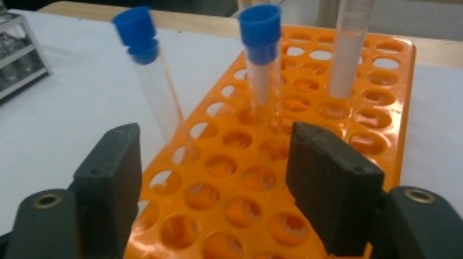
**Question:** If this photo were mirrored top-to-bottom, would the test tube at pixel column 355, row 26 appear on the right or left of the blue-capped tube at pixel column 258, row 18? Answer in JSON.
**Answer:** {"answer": "right"}

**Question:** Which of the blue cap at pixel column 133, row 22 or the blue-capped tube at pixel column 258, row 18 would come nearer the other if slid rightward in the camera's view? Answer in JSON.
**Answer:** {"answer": "the blue cap"}

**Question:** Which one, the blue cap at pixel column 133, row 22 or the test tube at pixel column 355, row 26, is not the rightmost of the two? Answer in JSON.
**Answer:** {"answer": "the blue cap"}

